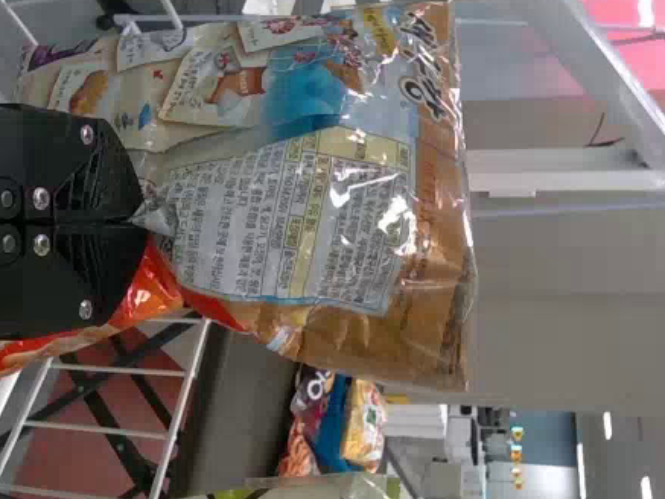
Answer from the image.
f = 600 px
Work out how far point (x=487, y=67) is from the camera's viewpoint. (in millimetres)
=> 1777
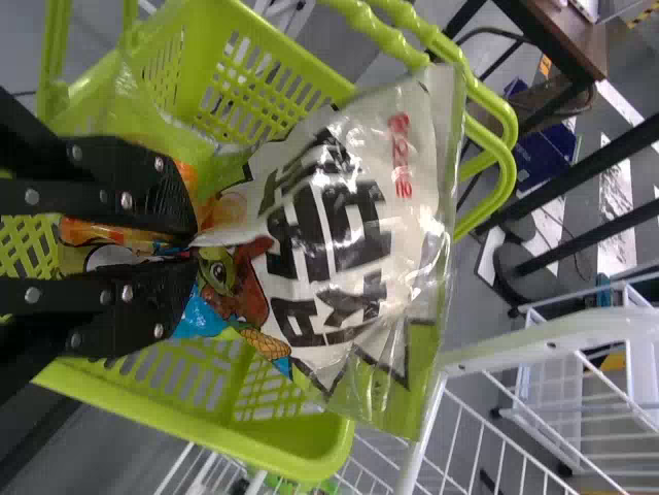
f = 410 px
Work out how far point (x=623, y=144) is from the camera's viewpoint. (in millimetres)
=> 1541
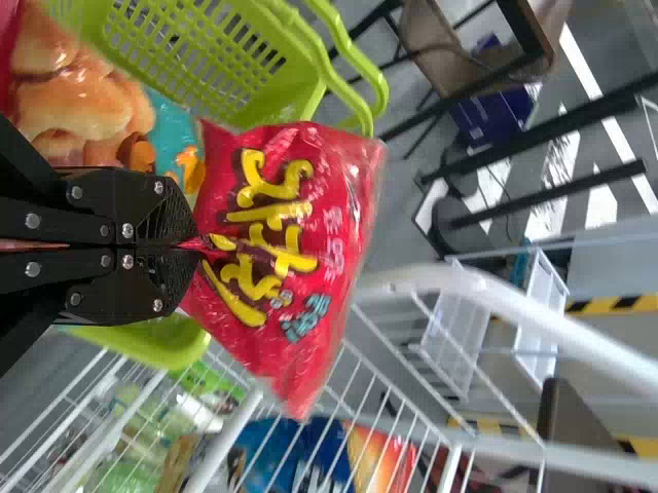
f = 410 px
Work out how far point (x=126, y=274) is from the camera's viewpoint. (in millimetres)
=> 133
